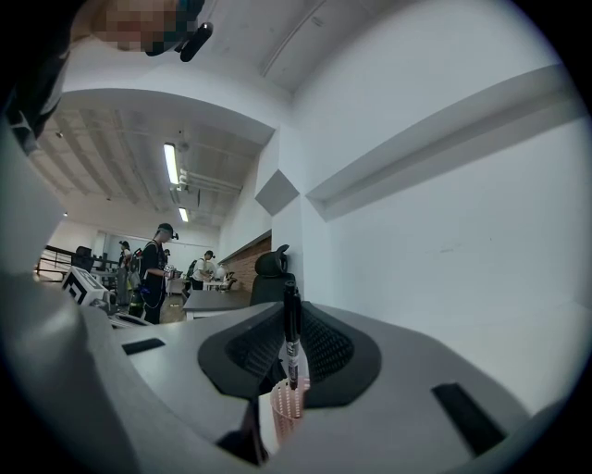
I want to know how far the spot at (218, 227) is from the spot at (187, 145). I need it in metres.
~4.240 m.

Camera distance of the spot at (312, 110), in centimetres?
~93.3 cm.

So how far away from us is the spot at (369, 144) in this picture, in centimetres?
~50.6 cm.

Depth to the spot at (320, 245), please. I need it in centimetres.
~81.0 cm.

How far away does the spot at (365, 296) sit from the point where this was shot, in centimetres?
~60.1 cm.

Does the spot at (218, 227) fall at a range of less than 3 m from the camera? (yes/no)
No.

